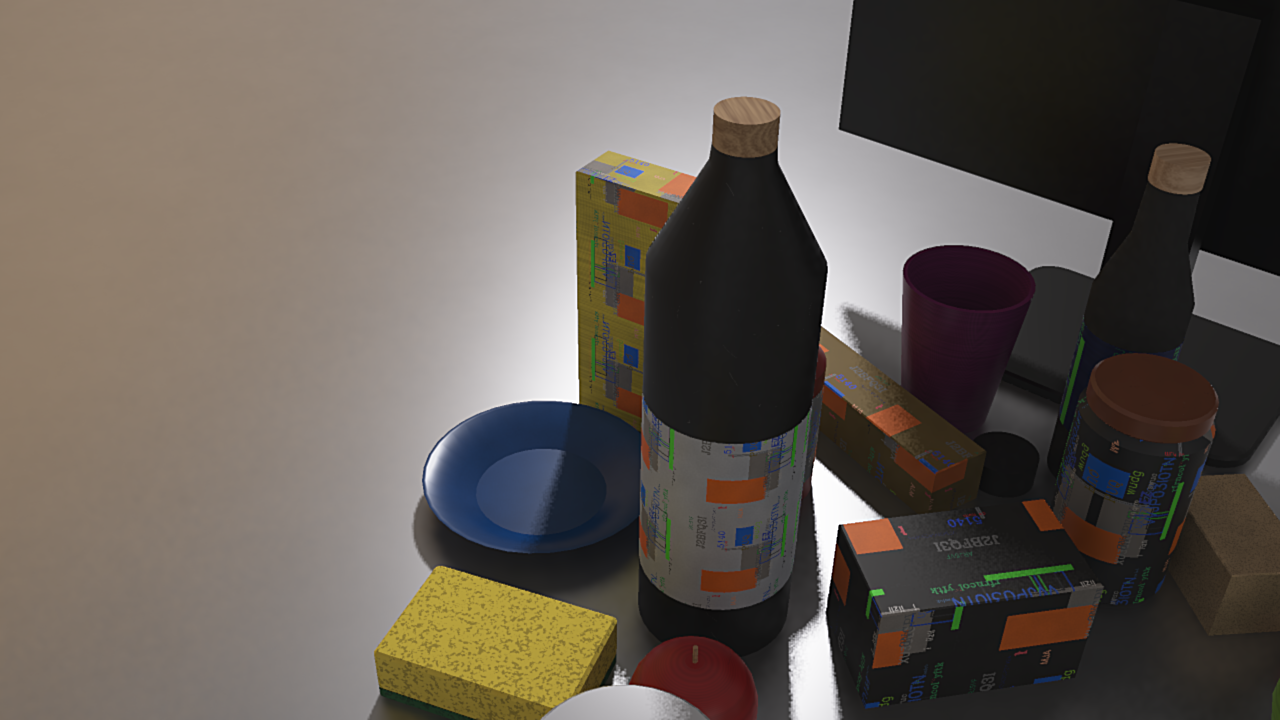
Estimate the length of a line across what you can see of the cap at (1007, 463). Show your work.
Physical span ≈ 3.8 cm
Opposite edges: (983, 466), (1038, 460)
Span in the image = √((1038 − 983)² + (466 − 460)²) = 55 px
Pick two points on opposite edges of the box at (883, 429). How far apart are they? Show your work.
Physical span ≈ 5.7 cm
Opposite edges: (859, 463), (911, 394)
Span in the image = √((911 − 859)² + (463 − 394)²) = 86 px
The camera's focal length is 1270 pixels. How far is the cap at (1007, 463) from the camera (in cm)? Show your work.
Depth = focal length × physical span / span in the image = 1270 × 3.8 / 55 = 87.7 cm
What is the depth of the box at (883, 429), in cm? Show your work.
Depth = focal length × physical span / span in the image = 1270 × 5.7 / 86 = 84.2 cm
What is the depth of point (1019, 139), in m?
0.93
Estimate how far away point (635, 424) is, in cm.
87.7
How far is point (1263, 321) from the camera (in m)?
1.01
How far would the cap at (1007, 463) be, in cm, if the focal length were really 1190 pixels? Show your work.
Depth = focal length × physical span / span in the image = 1190 × 3.8 / 55 = 82.2 cm
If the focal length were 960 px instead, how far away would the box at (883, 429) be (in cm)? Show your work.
Depth = focal length × physical span / span in the image = 960 × 5.7 / 86 = 63.6 cm
